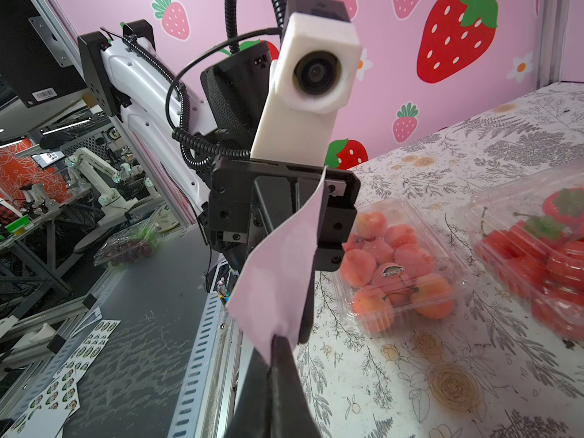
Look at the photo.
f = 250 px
the large peach punnet seen at x=397, y=265 depth value (inches) = 12.2
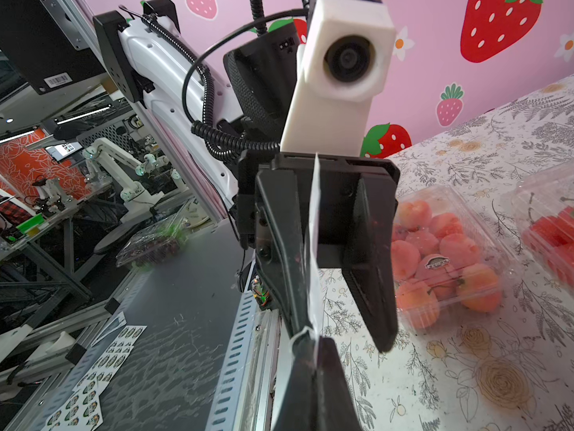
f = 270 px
the large peach-pink box seen at x=444, y=261 depth value (inches) = 10.7
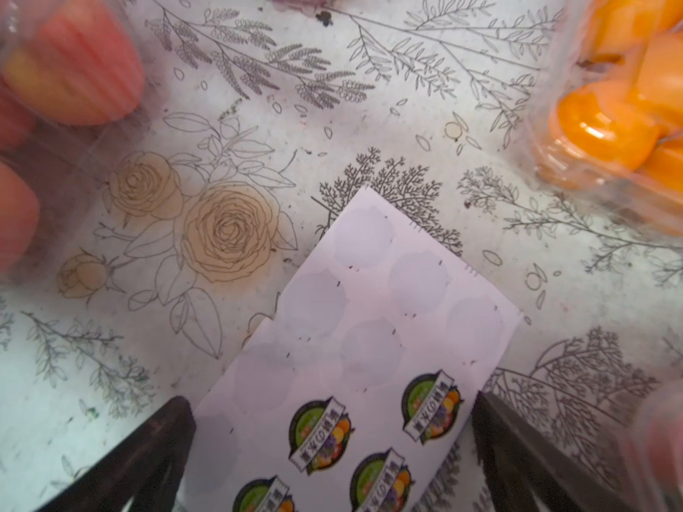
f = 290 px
the white sticker sheet seen at x=370, y=310 depth value (inches) = 4.2
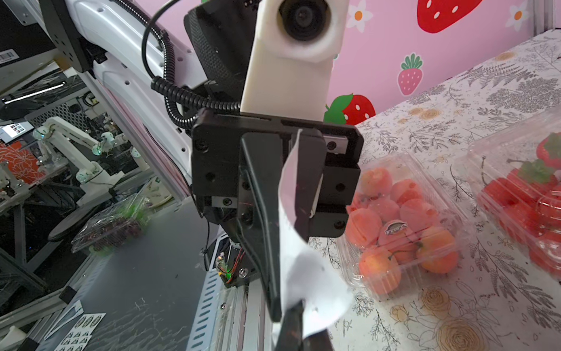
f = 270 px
the large peach-pink punnet seen at x=400, y=223 depth value (inches) = 11.6
